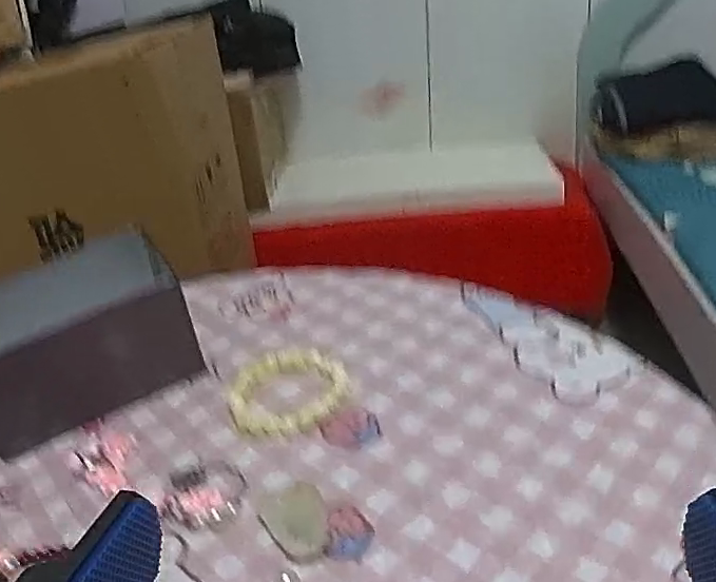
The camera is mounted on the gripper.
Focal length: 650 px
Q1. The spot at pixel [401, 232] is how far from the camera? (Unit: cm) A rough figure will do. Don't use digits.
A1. One hundred thirty-eight centimetres

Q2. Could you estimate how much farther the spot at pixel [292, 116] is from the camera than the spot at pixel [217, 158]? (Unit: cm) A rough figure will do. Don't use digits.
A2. Fifty-one centimetres

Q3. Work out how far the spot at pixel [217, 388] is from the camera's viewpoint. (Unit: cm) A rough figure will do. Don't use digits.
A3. Thirty-eight centimetres

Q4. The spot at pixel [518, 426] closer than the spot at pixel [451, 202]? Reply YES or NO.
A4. YES

